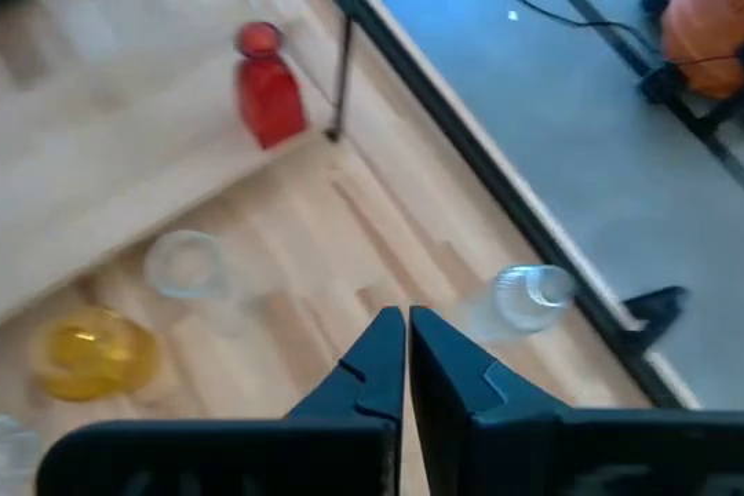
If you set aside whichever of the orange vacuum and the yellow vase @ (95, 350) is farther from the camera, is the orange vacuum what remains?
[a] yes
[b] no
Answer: b
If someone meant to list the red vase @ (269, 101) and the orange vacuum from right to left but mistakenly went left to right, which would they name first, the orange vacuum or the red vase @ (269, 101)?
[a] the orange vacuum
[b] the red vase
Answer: b
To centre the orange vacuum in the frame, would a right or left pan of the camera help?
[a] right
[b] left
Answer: a
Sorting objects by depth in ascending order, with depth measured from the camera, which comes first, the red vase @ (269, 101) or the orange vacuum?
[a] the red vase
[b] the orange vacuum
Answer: a
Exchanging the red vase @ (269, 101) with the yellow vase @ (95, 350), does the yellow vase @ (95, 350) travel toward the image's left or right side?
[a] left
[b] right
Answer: b
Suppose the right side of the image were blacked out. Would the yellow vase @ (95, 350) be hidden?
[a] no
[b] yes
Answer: a
